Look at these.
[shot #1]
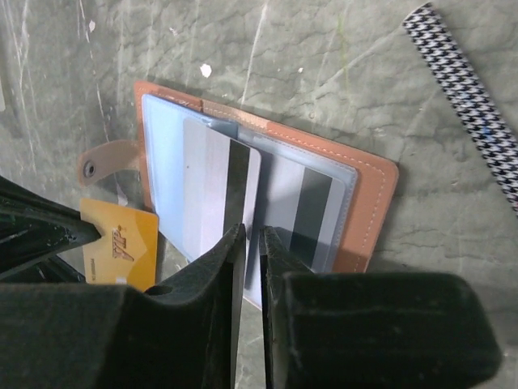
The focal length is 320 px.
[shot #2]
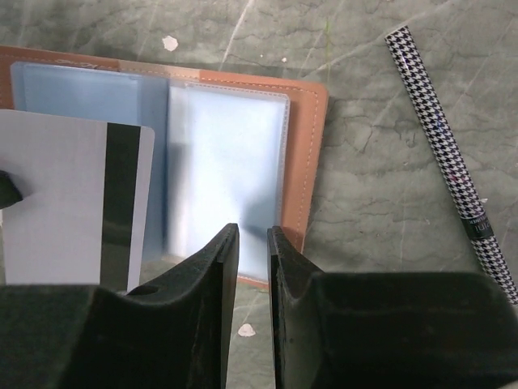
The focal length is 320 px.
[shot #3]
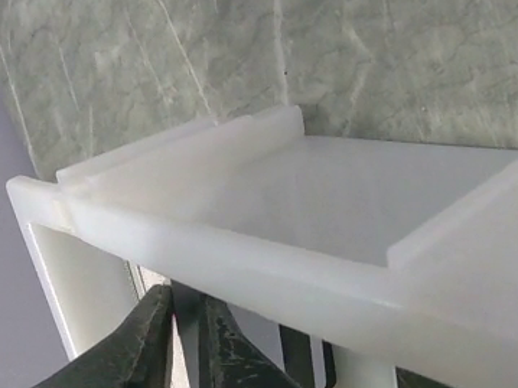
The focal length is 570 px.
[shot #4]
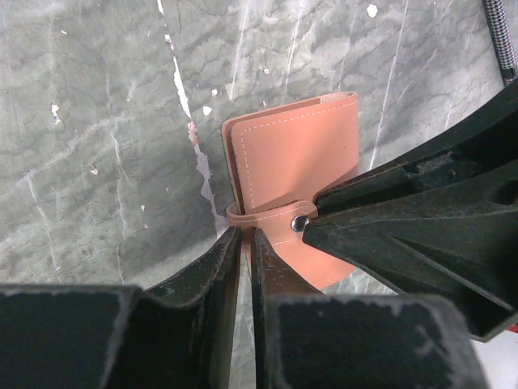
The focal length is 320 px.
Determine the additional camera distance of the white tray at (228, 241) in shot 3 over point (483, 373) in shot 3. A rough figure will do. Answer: 3 centimeters.
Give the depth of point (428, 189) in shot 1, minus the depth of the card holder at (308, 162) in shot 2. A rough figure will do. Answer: -3 centimeters.
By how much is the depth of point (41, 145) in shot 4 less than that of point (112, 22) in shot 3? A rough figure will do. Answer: 11 centimeters.
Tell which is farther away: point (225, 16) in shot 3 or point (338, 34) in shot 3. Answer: Point (225, 16) in shot 3.
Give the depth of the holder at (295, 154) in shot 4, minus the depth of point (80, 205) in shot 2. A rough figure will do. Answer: 2 centimeters.
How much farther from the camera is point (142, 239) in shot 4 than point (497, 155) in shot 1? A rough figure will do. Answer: 6 centimeters.
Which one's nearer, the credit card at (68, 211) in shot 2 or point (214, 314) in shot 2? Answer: Point (214, 314) in shot 2.
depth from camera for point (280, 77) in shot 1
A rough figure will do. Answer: 13 centimeters.
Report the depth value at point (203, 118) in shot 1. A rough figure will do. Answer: 16 centimeters.
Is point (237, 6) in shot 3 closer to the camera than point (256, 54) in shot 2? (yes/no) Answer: No.
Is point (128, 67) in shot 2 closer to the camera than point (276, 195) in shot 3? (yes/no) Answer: No.
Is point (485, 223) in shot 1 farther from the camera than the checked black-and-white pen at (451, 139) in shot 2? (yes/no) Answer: No.
